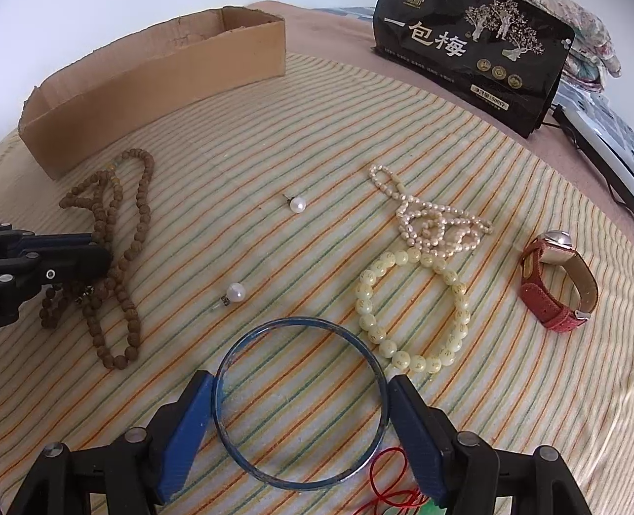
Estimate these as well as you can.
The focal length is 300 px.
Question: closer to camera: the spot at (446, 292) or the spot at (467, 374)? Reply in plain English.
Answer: That would be the spot at (467, 374).

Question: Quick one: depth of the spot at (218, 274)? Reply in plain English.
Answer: Maybe 14.1 cm.

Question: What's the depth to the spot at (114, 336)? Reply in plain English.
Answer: I'd say 12.0 cm.

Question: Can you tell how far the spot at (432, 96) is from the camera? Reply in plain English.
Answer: 25.6 cm.

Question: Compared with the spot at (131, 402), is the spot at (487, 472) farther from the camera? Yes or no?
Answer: no

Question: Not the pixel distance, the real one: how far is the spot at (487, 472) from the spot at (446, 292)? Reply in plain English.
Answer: Around 10.0 cm.

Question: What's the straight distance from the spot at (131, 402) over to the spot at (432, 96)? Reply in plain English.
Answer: 33.4 cm or so.

